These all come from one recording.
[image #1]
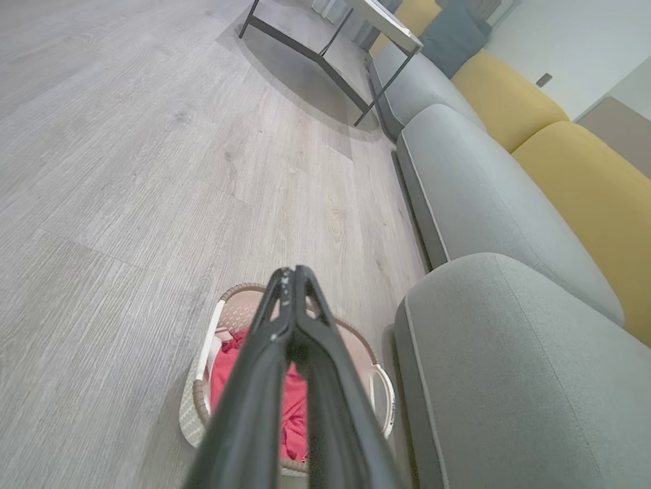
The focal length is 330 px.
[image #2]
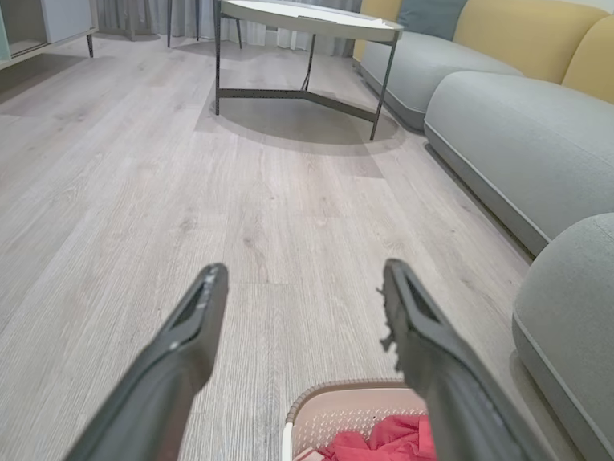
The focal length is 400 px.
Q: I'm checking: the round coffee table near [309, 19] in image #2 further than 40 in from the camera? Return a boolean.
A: true
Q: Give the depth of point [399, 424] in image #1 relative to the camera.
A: approximately 28.0 in
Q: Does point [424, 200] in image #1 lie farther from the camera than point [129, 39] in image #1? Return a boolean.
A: true
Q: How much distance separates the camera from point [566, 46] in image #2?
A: approximately 68.1 in
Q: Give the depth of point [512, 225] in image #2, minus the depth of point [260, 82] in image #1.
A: -9.9 in
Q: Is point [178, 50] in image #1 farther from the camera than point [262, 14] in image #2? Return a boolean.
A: false
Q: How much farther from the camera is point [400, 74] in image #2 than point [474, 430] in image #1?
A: 57.5 in
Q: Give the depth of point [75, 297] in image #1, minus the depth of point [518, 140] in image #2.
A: -25.4 in
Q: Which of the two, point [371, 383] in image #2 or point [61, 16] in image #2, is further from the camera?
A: point [61, 16] in image #2
